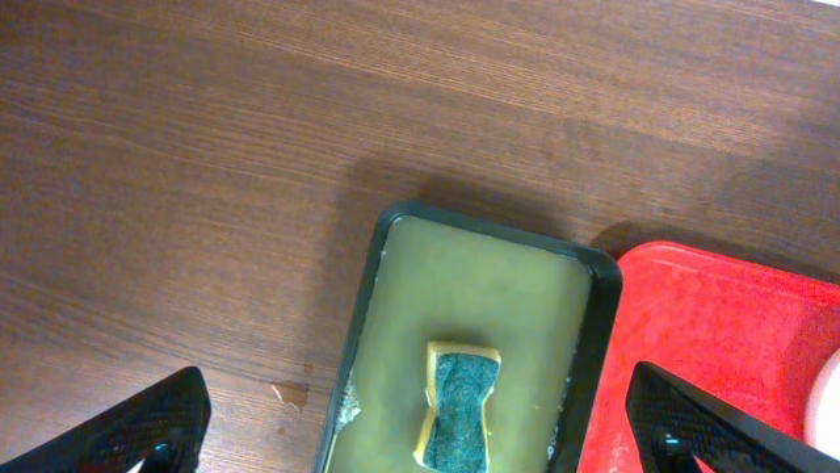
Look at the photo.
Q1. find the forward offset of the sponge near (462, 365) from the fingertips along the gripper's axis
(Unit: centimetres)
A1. 17.3 cm ahead.

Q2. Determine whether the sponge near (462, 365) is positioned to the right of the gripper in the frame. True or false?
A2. true

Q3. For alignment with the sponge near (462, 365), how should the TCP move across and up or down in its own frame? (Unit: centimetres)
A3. It's 3.1 cm right and 15.4 cm down in the gripper's frame.

